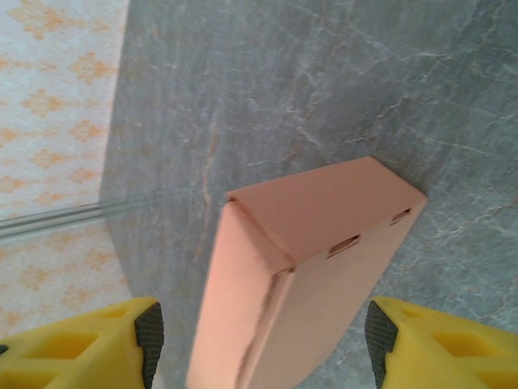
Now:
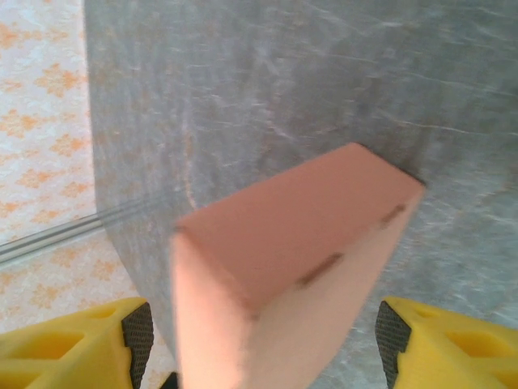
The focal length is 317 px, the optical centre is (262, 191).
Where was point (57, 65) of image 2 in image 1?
[93, 54]
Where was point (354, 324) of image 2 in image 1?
[354, 322]
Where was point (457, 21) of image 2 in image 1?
[486, 58]
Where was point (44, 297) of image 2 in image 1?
[33, 279]
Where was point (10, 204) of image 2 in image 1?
[17, 181]
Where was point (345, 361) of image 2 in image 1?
[340, 362]
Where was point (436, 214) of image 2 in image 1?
[447, 223]
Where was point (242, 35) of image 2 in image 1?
[287, 47]
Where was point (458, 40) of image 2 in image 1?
[485, 74]
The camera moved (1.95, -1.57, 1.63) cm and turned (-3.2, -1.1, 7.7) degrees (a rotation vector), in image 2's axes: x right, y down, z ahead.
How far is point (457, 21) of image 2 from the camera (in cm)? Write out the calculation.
Same point in image 1: (486, 58)
Lens distortion: small
Corrected for the turn = (486, 58) rotated by (3.2, 1.1, -7.7) degrees = (480, 4)
Shift in x = 480 - 457 = 23 px
Pixels from centre = 480 - 262 = 218 px
Depth = (focal length × move right - pixels from centre × move ahead) / shift = (317 × 1.95 - 218 × 1.63) / 23 = (618.15 - 355.34) / 23 = 262.81 / 23 = 11.4 cm
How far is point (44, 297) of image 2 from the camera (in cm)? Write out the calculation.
Same point in image 1: (33, 279)
Lens distortion: small
Corrected for the turn = (33, 279) rotated by (3.2, 1.1, -7.7) degrees = (58, 288)
Shift in x = 58 - 44 = 14 px
Pixels from centre = 58 - 262 = -204 px
Depth = (focal length × move right - pixels from centre × move ahead) / shift = (317 × 1.95 - (-204) × 1.63) / 14 = (618.15 - (-332.52)) / 14 = 950.67 / 14 = 67.9 cm
